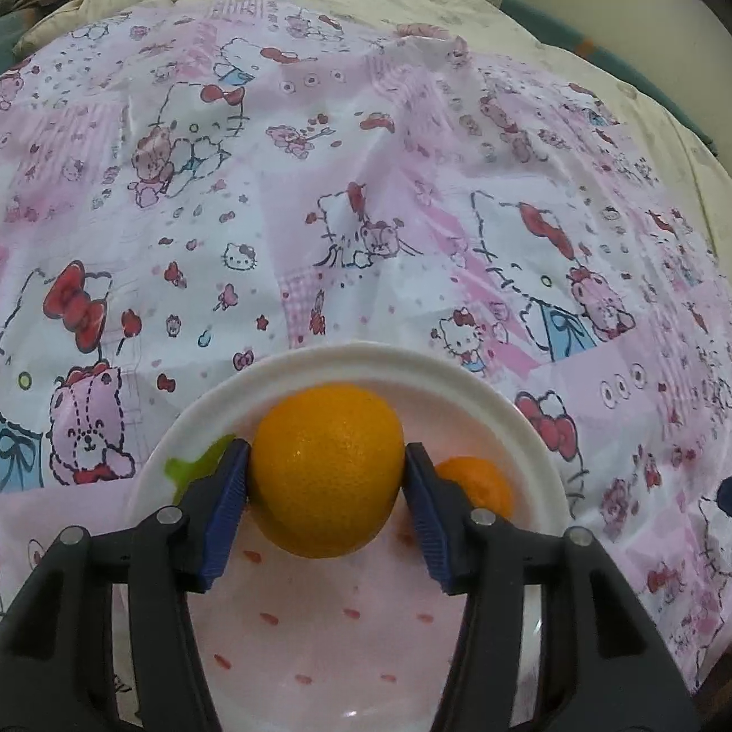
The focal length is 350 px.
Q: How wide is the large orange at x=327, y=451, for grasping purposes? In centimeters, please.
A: 4.9 centimeters
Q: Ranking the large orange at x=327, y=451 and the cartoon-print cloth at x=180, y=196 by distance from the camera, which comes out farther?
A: the cartoon-print cloth
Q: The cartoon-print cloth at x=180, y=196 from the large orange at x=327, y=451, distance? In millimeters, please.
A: 183 millimeters
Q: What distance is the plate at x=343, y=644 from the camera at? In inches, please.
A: 4.7 inches
